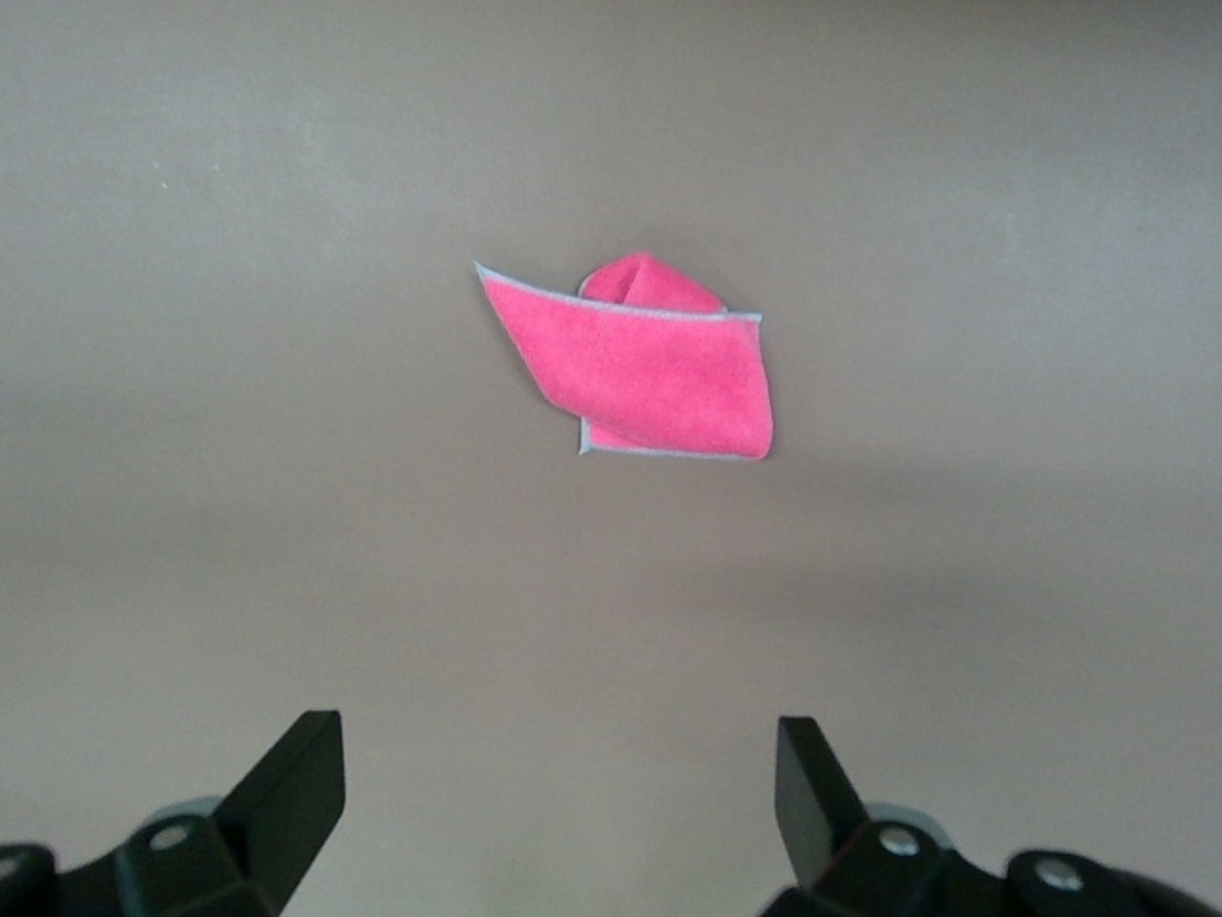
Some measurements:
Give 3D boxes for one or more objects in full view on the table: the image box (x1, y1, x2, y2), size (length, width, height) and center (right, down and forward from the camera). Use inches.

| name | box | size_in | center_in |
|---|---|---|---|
| pink cloth | [477, 254, 773, 458] | [8.1, 5.3, 1.4] | [0.5, -2.7, 20.3] |

